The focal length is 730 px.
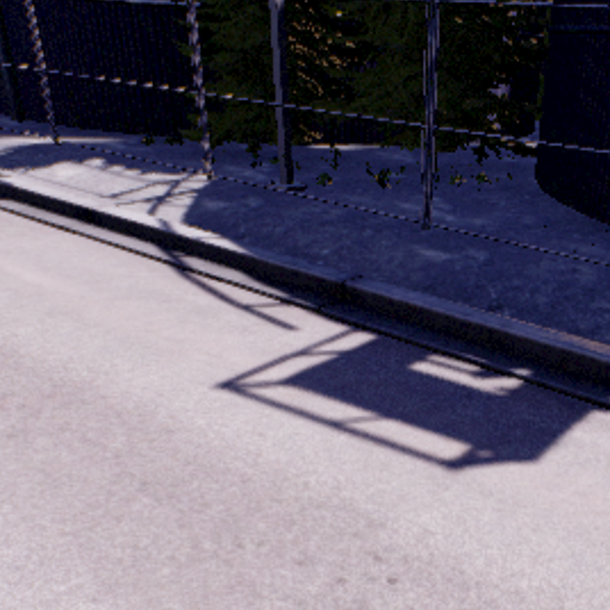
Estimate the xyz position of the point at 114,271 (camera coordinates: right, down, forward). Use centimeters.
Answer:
(-219, -28, 994)

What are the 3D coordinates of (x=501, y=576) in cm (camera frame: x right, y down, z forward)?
(112, 157, 389)

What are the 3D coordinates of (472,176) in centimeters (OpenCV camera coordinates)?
(357, -261, 1567)

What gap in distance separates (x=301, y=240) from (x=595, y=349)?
589 cm

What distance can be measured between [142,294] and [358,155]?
1128 centimetres

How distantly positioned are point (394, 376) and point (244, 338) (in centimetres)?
174

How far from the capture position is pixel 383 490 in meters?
4.86

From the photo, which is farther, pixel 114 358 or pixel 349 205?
pixel 349 205

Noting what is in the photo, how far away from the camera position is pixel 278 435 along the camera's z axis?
18.7 feet

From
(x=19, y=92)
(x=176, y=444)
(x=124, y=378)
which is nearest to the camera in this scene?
(x=176, y=444)

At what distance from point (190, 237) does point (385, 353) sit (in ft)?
13.4

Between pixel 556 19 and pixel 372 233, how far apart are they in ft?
22.5

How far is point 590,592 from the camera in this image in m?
3.69

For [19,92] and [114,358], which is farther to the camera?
[19,92]

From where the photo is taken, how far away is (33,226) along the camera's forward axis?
1216 centimetres

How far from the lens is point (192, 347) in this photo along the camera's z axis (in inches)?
295

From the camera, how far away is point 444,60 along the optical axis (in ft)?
51.9

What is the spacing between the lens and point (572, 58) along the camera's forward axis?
1371 cm

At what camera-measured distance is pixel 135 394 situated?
6.49 m

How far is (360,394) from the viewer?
635cm

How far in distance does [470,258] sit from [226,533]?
6.69m

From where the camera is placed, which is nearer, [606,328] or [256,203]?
[606,328]

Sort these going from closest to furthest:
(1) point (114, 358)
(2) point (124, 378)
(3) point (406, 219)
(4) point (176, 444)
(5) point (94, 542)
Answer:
(5) point (94, 542) < (4) point (176, 444) < (2) point (124, 378) < (1) point (114, 358) < (3) point (406, 219)
